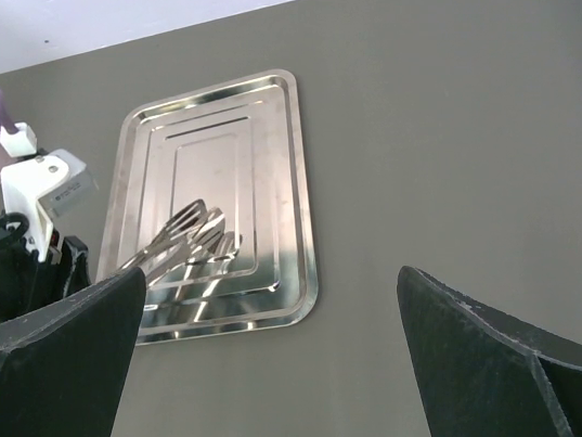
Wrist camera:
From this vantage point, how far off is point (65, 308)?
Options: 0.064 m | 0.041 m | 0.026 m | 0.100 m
0.100 m

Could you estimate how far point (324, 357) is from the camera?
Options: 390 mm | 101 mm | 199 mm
390 mm

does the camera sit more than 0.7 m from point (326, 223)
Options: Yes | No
No

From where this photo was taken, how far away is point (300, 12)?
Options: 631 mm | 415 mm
631 mm

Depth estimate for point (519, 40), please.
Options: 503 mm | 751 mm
503 mm

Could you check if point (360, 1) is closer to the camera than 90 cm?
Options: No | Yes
Yes

